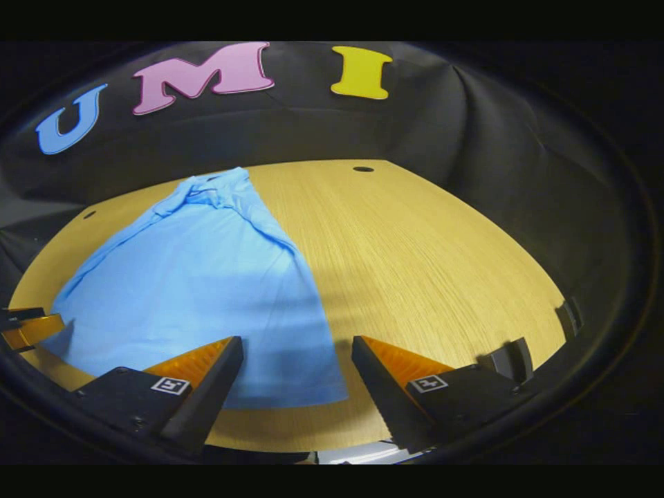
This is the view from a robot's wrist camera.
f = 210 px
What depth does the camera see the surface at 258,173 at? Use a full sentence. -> Looking through the camera, the surface at 258,173 is about 50.6cm away.
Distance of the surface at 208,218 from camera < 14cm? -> No.
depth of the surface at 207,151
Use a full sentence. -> The camera is separated from the surface at 207,151 by 47.2cm.
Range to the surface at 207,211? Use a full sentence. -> By my estimate, the surface at 207,211 is 33.2cm from the camera.
